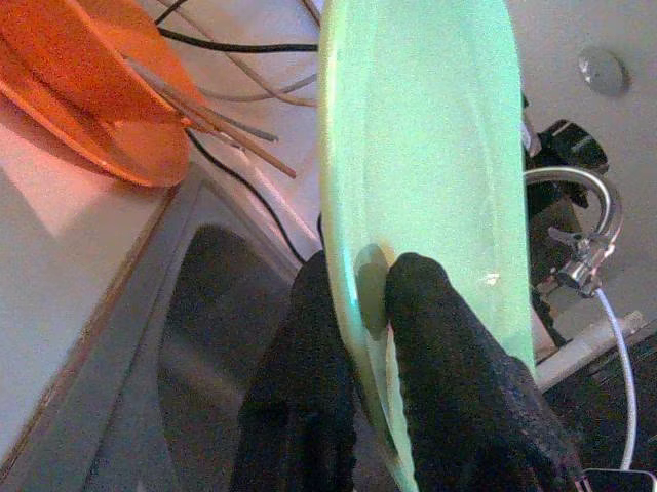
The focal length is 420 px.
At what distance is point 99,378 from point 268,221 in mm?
400

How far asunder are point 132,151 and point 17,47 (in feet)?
0.302

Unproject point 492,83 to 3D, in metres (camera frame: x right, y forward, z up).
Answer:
(0.071, 0.186, 0.075)

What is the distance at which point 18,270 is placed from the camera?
160mm

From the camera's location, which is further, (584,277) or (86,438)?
(584,277)

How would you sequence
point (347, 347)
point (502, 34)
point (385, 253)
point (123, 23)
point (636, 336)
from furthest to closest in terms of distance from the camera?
1. point (636, 336)
2. point (123, 23)
3. point (502, 34)
4. point (385, 253)
5. point (347, 347)

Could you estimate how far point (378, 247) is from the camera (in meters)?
0.110

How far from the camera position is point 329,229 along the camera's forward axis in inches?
2.73

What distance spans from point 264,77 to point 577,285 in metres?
0.384

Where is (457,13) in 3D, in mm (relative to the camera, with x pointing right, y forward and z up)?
(45, 152, 88)

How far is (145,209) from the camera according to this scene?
282mm

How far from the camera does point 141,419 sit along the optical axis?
0.545 ft

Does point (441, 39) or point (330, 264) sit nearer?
point (330, 264)

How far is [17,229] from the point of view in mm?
172

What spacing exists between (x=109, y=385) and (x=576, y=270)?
0.364 metres

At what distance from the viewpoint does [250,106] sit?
0.482 m

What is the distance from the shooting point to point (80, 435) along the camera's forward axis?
0.136 metres
